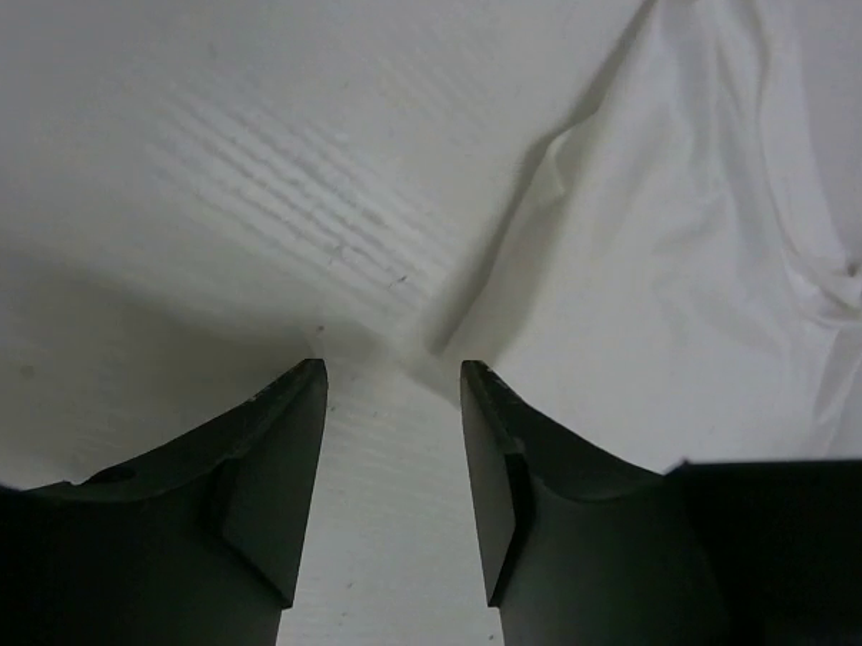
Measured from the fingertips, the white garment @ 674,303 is 15.8 cm away.
